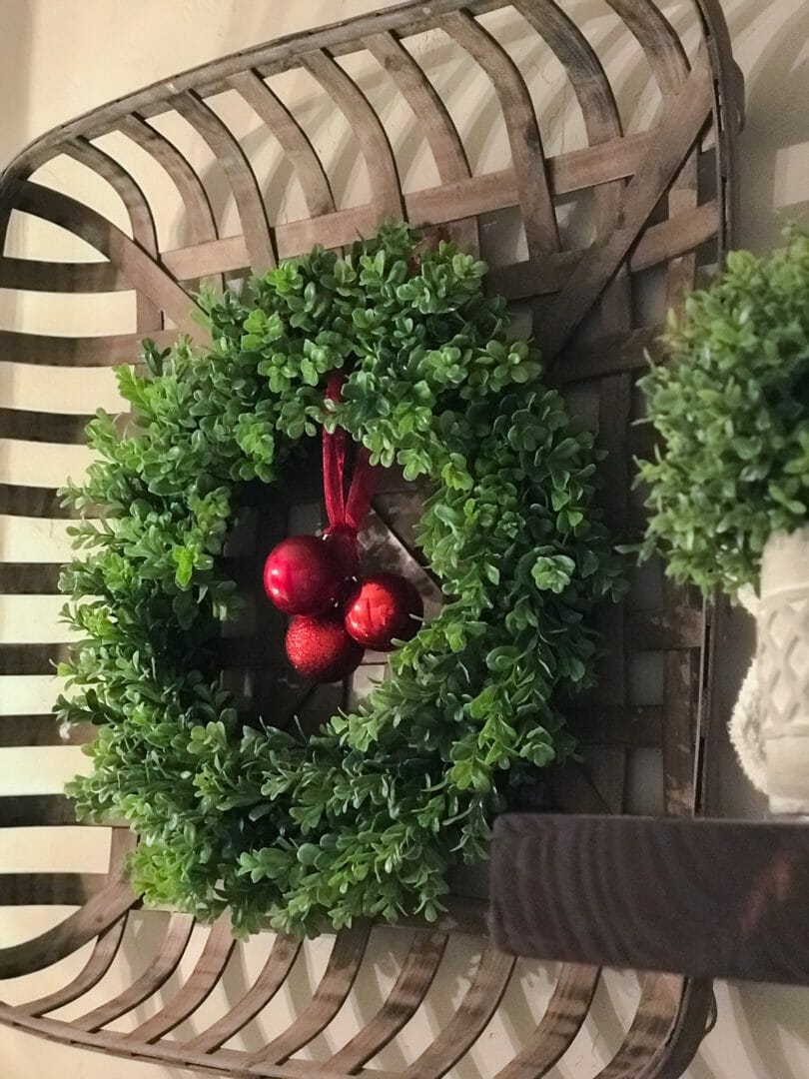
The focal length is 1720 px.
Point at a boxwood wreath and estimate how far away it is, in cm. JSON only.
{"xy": [434, 683], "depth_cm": 114.9}
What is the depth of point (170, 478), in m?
1.279
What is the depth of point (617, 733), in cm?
115.0
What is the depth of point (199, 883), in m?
1.224
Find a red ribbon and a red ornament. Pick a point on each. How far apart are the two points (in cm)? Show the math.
Red ribbon: at (336, 476), depth ≈ 123.6 cm
Red ornament: at (383, 610), depth ≈ 118.1 cm
Offset across the image ≈ 10.1 cm
Depth offset = 123.6 - 118.1 = 5.5 cm
Straight-line distance = sqrt(offset across the image^2 + depth offset^2) = sqrt(10.1^2 + 5.5^2) = 11.5 cm
